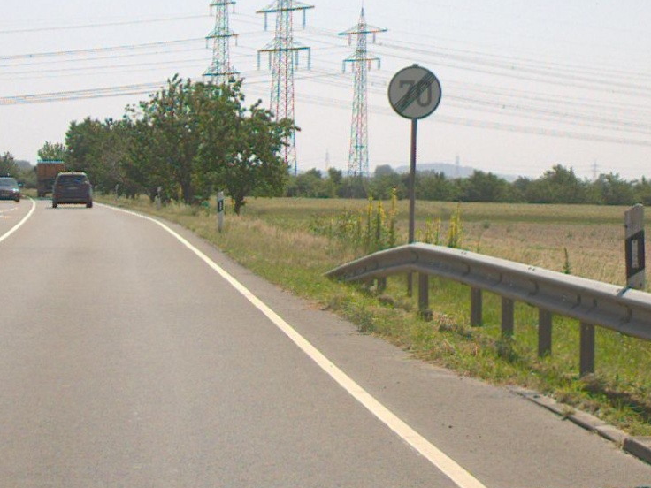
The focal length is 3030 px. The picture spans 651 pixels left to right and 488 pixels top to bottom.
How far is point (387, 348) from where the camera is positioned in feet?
83.6

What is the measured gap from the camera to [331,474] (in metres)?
14.9

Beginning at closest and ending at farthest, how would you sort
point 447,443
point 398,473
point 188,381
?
point 398,473, point 447,443, point 188,381

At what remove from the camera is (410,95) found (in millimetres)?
33634

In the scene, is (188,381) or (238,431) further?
(188,381)

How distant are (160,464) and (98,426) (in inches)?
95.0

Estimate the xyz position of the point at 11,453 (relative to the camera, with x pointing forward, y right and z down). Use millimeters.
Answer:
(15895, -1648, 1098)

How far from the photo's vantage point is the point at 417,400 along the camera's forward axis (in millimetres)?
19859

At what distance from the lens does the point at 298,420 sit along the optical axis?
59.3ft

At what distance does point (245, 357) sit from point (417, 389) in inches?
148

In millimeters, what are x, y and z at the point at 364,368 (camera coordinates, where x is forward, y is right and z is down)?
(23001, 299, 933)

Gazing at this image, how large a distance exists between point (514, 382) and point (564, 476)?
22.4ft

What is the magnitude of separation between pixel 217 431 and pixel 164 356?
23.0 feet

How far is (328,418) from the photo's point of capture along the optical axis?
60.3 feet

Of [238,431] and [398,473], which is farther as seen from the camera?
[238,431]

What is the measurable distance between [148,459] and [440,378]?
21.7 feet

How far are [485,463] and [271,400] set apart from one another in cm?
431

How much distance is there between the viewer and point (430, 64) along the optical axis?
3394cm

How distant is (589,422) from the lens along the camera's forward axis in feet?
59.1

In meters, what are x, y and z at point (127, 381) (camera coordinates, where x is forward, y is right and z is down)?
(21.38, -1.39, 0.97)

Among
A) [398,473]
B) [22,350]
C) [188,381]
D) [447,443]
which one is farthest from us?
[22,350]

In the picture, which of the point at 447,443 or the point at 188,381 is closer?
the point at 447,443

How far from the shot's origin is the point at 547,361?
22952mm
